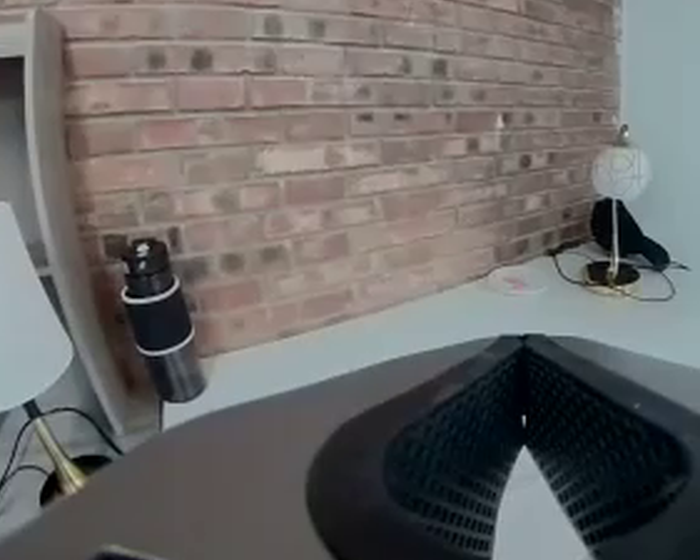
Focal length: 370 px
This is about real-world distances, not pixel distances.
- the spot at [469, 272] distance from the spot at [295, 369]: 45.5 cm
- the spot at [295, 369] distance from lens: 72.2 cm
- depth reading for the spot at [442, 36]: 65.2 cm
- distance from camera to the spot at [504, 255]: 92.6 cm
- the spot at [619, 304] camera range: 70.1 cm
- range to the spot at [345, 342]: 77.5 cm
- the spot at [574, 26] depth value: 71.8 cm
